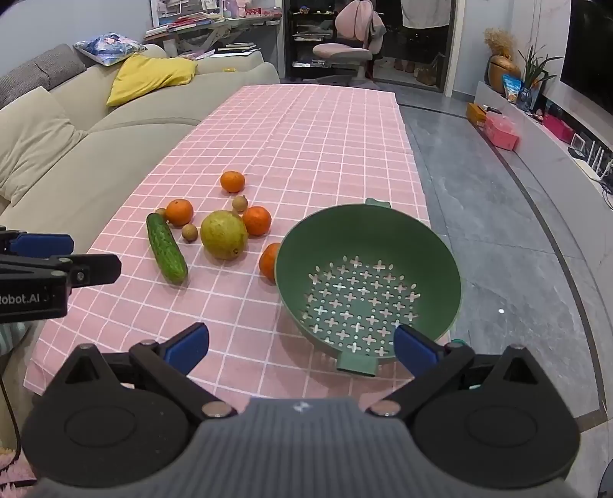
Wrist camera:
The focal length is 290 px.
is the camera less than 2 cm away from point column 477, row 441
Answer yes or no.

No

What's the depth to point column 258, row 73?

131.4 cm

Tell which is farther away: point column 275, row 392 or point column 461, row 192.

Point column 461, row 192

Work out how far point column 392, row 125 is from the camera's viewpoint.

71.0 cm

